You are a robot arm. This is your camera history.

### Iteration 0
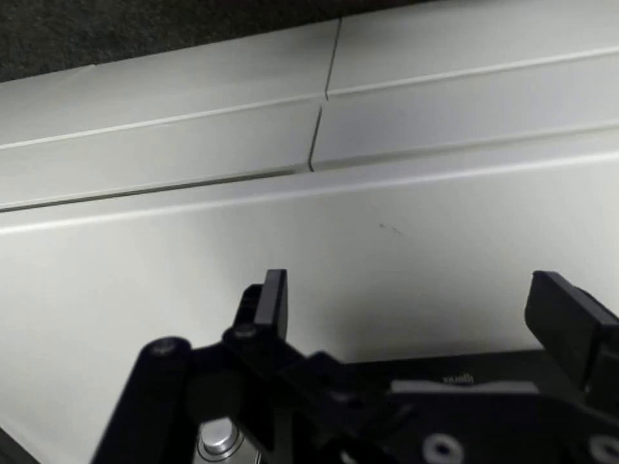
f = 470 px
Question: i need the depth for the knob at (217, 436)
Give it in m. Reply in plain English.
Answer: The knob at (217, 436) sits 0.411 meters from the camera.

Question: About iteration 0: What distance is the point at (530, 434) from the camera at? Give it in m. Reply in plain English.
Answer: The scene depth at the point at (530, 434) is 0.088 meters.


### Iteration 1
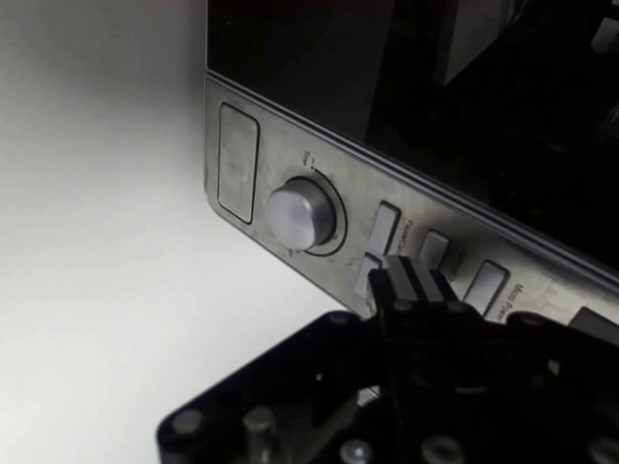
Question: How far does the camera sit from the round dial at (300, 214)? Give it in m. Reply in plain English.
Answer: Measured from the camera, the round dial at (300, 214) is 0.201 meters away.

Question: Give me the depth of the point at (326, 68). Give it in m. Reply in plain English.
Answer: The point at (326, 68) lies at roughly 0.177 meters from the camera.

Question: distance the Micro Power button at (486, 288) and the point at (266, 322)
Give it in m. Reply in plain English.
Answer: The straight-line distance between the Micro Power button at (486, 288) and the point at (266, 322) is 0.313 meters.

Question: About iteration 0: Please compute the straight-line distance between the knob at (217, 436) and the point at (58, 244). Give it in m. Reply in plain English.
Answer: The distance of the knob at (217, 436) from the point at (58, 244) is about 0.216 meters.

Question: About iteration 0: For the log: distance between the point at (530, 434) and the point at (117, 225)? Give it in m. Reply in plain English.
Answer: Between the point at (530, 434) and the point at (117, 225), the distance is 0.373 meters.

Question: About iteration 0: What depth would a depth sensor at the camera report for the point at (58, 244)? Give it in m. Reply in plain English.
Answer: By my estimate, the point at (58, 244) is 0.417 meters from the camera.

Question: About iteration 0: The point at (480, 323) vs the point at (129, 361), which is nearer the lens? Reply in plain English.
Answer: Of the point at (480, 323) and the point at (129, 361), nearest the camera position is the point at (480, 323).

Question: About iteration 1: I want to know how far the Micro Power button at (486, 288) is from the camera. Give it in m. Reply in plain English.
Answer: In camera coordinates, the Micro Power button at (486, 288) has a depth of 0.163 meters.

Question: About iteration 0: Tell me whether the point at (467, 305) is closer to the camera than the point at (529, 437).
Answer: No

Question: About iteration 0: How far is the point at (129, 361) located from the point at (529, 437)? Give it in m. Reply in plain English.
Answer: Between the point at (129, 361) and the point at (529, 437), the distance is 0.482 meters.

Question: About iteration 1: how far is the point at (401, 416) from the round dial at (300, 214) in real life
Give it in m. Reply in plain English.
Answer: The round dial at (300, 214) and the point at (401, 416) sit about 0.126 meters from each other.

